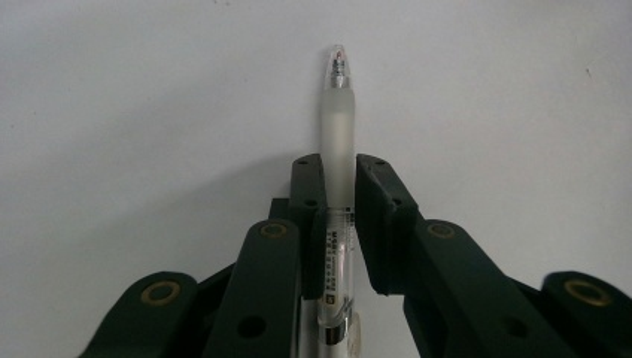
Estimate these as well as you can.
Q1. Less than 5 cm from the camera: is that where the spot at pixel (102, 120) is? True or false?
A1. False.

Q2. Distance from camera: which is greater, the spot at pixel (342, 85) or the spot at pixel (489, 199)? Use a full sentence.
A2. Measured from the camera, the farther of the spot at pixel (342, 85) and the spot at pixel (489, 199) is the spot at pixel (489, 199).

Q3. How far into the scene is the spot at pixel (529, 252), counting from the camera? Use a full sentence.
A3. The distance between the lens and the spot at pixel (529, 252) is 14.1 cm.

